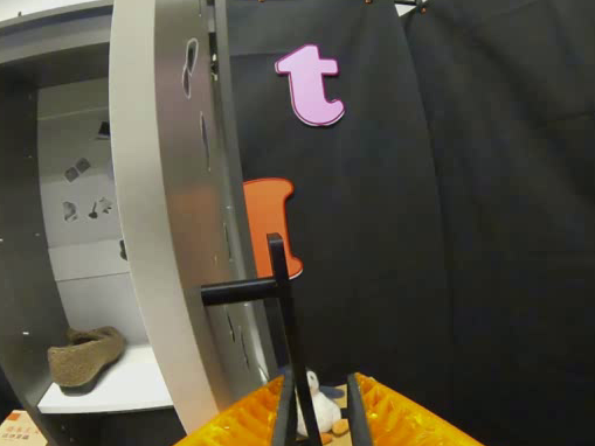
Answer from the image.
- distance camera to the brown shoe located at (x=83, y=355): 0.48 m.
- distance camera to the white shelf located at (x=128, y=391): 0.47 m.
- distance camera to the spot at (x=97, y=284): 0.65 m.
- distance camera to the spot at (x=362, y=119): 1.03 m.
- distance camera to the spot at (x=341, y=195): 1.02 m.
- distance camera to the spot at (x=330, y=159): 1.01 m.
